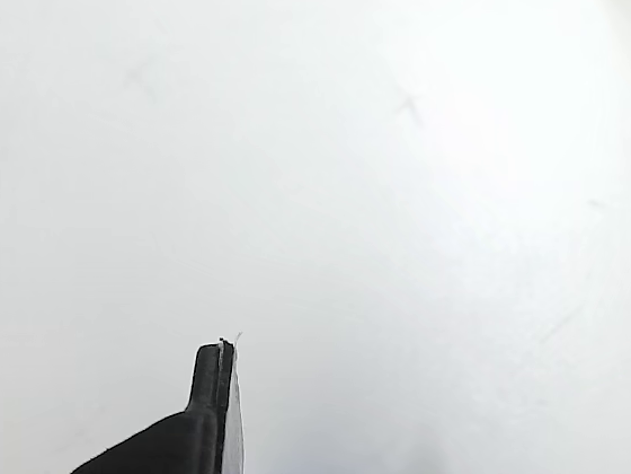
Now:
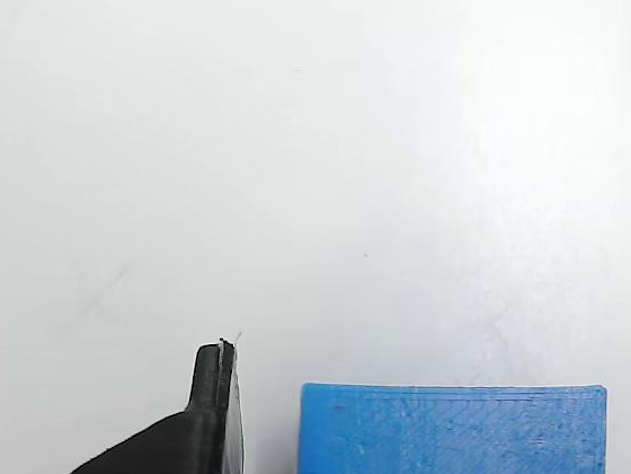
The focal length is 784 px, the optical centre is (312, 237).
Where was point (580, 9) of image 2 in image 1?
[468, 190]
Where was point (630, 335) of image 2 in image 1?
[480, 470]
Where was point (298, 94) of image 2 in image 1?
[225, 279]
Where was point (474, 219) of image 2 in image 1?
[359, 383]
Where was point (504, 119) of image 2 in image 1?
[389, 299]
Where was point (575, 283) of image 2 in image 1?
[437, 432]
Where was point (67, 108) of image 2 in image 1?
[46, 282]
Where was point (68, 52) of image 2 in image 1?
[43, 231]
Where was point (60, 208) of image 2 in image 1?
[47, 365]
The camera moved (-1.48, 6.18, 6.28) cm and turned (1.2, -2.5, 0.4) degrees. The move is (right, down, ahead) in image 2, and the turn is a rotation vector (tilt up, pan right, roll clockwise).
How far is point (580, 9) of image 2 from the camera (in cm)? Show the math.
Same point in image 1: (468, 190)
Lens distortion: too large to triangulate
Depth ≈ 22.9 cm
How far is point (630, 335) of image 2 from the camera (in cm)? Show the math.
Same point in image 1: (480, 470)
Lens distortion: too large to triangulate
Depth ≈ 19.5 cm
